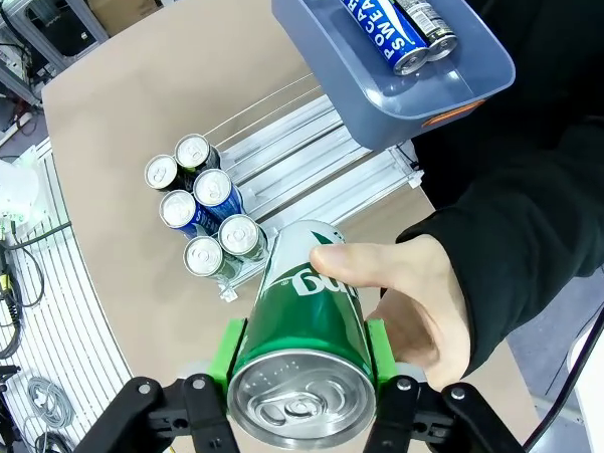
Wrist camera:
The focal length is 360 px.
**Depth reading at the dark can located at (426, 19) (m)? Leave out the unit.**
0.356

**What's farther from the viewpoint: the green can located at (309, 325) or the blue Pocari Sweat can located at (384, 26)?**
blue Pocari Sweat can

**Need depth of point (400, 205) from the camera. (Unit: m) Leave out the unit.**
0.589

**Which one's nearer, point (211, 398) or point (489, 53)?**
point (211, 398)

